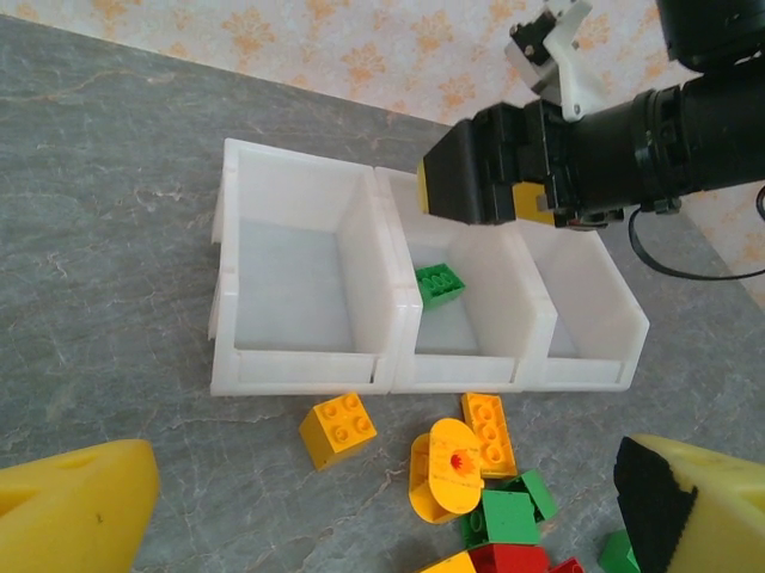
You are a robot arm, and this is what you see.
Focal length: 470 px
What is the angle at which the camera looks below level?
46°
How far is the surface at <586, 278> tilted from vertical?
2°
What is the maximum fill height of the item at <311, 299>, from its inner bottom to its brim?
77mm
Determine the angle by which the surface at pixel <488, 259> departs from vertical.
1°
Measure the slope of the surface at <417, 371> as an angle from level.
48°
